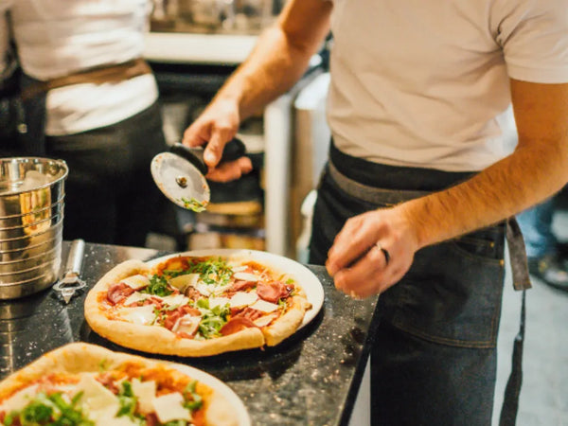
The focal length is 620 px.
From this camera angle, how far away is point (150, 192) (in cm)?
211

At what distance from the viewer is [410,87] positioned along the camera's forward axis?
4.29 feet

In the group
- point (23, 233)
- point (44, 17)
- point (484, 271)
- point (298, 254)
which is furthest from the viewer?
point (298, 254)

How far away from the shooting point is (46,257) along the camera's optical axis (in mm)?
1107

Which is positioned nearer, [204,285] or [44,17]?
[204,285]

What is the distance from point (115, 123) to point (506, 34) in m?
1.21

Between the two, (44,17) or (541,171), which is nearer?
(541,171)

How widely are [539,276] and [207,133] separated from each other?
2312mm

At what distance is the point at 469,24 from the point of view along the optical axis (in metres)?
1.20

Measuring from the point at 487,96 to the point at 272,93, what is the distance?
573 mm

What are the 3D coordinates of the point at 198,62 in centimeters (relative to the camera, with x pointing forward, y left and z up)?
(269, 37, 65)

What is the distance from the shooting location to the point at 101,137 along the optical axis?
1908 millimetres

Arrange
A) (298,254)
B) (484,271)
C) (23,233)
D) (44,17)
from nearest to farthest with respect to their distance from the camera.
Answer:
(23,233)
(484,271)
(44,17)
(298,254)

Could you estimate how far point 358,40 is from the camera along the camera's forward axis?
53.4 inches

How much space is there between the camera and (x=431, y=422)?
131cm

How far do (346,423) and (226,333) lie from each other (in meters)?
0.24

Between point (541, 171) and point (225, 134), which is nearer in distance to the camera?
point (541, 171)

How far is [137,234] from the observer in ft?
7.00

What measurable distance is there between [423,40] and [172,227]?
1286 millimetres

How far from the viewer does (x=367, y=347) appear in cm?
97

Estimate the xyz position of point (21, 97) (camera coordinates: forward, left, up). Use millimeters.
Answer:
(1828, 769, 337)

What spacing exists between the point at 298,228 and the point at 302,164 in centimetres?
30

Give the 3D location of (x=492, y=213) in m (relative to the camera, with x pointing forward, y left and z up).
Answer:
(1.09, -0.37, 0.00)
